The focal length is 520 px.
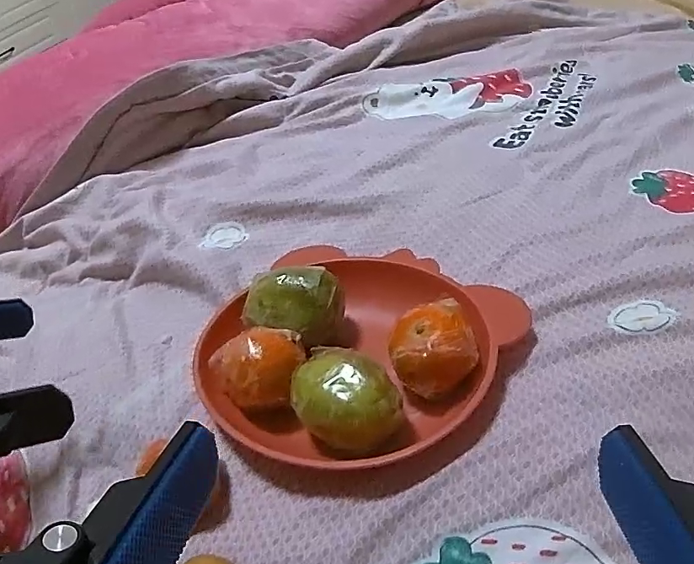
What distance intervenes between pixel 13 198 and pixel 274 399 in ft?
1.28

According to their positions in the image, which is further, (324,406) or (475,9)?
(475,9)

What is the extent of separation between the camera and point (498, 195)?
33.6 cm

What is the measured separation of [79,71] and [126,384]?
443 mm

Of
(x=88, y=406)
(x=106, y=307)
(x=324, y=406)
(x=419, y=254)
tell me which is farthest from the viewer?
(x=106, y=307)

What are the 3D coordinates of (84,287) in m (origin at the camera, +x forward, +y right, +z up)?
(0.368, -0.206, -0.003)

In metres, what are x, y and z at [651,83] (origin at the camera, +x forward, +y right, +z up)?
(0.458, 0.322, 0.219)

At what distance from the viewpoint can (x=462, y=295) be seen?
25.7 centimetres

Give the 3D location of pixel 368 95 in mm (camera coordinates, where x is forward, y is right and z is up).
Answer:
(495, 19, 186)

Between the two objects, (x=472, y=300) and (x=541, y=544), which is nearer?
(x=541, y=544)

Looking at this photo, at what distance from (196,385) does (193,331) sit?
6.4 cm

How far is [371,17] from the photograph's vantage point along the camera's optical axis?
74.9 centimetres

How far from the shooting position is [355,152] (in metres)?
0.41

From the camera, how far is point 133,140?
0.48 m

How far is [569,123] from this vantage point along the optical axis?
40.6 cm

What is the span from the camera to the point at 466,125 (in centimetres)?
42.6

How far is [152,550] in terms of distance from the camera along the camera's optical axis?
0.269 ft

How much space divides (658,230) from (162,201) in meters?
0.36

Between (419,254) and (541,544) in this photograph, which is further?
(419,254)

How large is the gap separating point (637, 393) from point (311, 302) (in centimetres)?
16.2

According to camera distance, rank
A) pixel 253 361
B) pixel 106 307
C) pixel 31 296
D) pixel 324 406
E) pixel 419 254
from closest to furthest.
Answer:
pixel 324 406 < pixel 253 361 < pixel 419 254 < pixel 106 307 < pixel 31 296

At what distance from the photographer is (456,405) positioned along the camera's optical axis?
217 mm

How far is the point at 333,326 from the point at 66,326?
19.4cm
